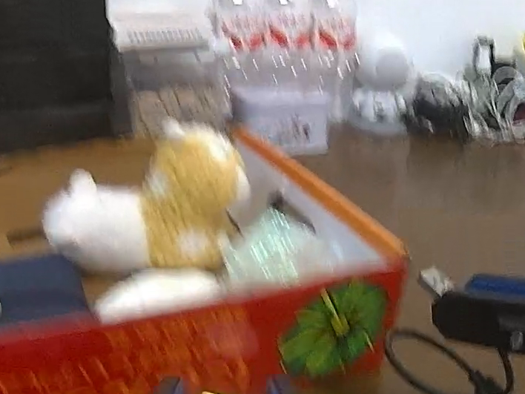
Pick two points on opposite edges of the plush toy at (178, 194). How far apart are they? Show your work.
Real size ~ 12.8 cm
Edge pixels: (49, 200), (249, 192)
Apparent size = sqrt((249 - 49)**2 + (200 - 192)**2) = 200 px
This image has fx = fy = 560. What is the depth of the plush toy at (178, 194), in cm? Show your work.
Depth = focal length * real size / apparent size = 560 * 12.8 / 200 = 35.8 cm
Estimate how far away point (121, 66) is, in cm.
59.2
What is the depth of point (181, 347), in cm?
23.0
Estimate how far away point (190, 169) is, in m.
0.314
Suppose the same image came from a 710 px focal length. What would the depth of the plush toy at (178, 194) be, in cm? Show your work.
Depth = focal length * real size / apparent size = 710 * 12.8 / 200 = 45.4 cm
